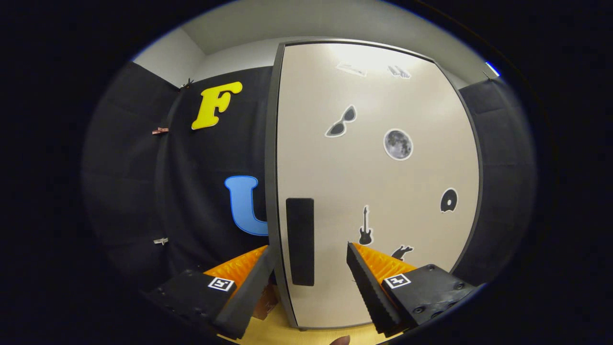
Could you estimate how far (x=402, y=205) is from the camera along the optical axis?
0.19 metres

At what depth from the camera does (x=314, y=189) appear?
0.19 metres

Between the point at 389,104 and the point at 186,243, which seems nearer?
the point at 389,104

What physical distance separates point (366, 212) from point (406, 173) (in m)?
0.09

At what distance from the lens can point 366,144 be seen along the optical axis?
0.19 m

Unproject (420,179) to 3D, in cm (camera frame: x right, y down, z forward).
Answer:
(17.0, 0.6, 18.6)

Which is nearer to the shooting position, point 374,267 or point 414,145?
point 374,267

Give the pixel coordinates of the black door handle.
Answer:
(300, 242)

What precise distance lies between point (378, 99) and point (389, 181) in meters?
0.14

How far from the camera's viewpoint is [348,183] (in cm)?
18.9

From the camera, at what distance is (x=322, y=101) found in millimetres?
195

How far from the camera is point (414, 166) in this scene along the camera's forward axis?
18.8 centimetres

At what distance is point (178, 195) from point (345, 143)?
688 mm

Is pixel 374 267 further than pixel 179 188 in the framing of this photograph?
No

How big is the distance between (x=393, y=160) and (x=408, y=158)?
0.092ft

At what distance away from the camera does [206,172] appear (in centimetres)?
50.9

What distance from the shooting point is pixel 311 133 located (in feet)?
0.63

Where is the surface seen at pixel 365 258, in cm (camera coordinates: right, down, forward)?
(4.8, 7.8, 10.5)
